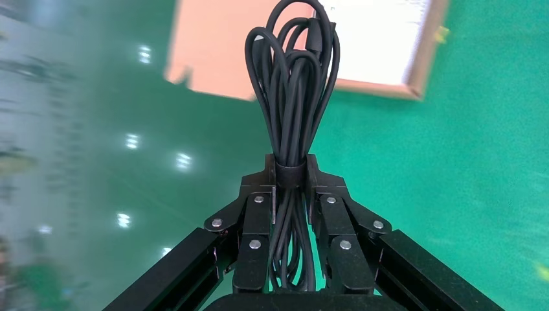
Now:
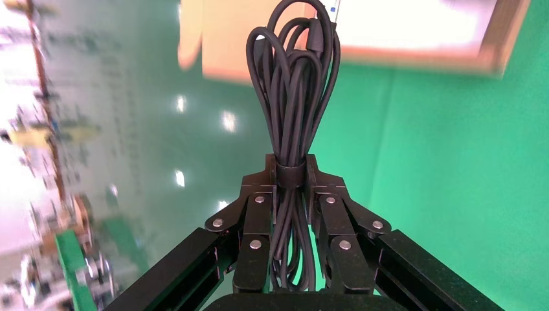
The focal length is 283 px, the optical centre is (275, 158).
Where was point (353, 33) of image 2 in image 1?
hidden
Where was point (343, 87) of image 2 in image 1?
hidden
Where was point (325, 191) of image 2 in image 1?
on the gripper
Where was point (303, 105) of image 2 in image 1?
on the gripper
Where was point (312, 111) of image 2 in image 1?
on the gripper
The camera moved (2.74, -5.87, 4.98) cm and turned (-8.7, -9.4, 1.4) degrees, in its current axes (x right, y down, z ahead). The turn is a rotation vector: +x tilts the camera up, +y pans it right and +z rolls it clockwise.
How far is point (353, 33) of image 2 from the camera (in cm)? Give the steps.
Same point in image 1: hidden, so can't triangulate
Estimated depth ≈ 30.9 cm
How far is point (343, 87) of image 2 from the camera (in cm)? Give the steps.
Same point in image 1: hidden, so can't triangulate
Estimated depth ≈ 32.7 cm
